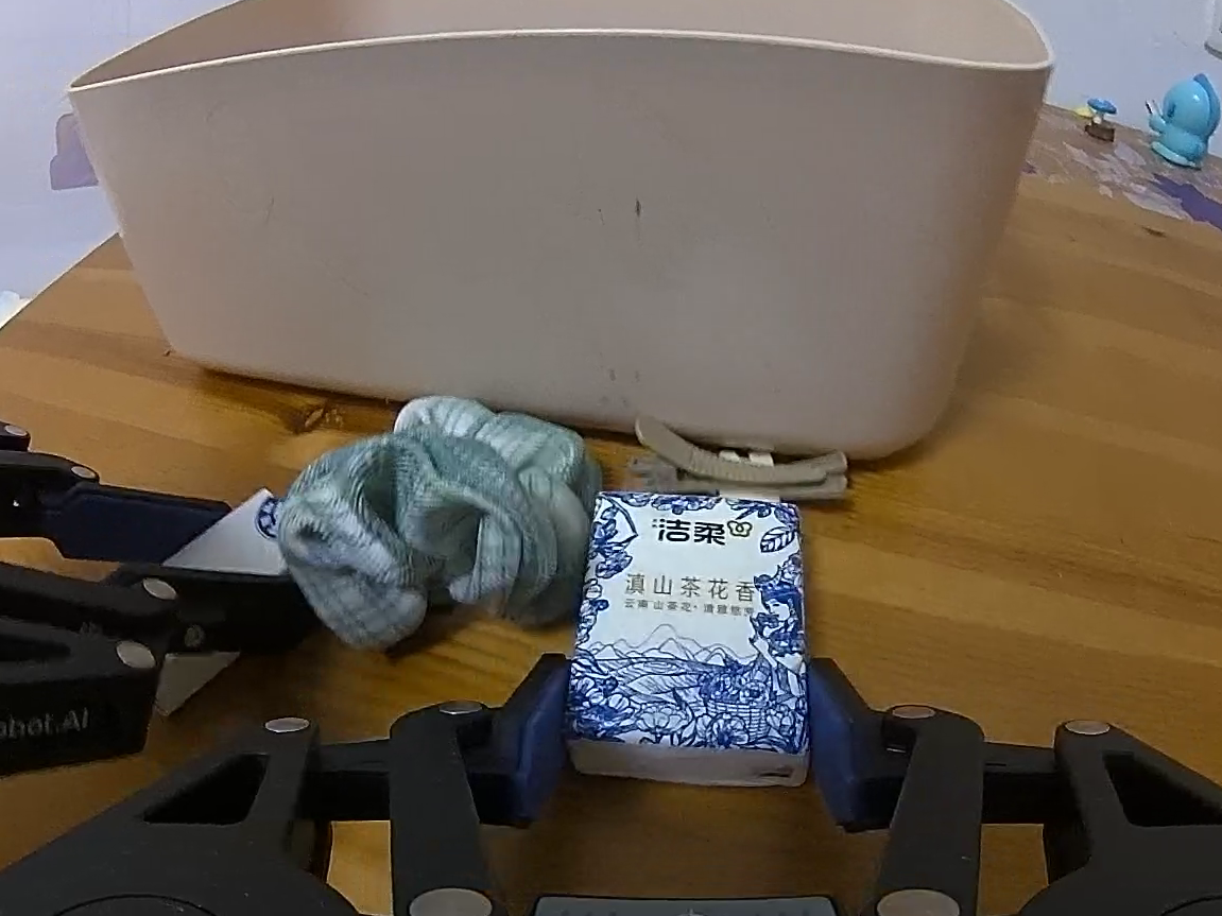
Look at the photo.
[request] How far away does the blue-patterned tissue pack sit from the point where this was shot?
A) 38 mm B) 145 mm C) 74 mm D) 19 mm
[reply] B
[request] the blue-patterned tissue pack how wide
A) 42 mm B) 84 mm C) 30 mm D) 59 mm
[reply] A
[request] I want to know how far the blue figurine at [1186, 117] is from the camera.
A) 449 mm B) 244 mm C) 132 mm D) 828 mm
[reply] A
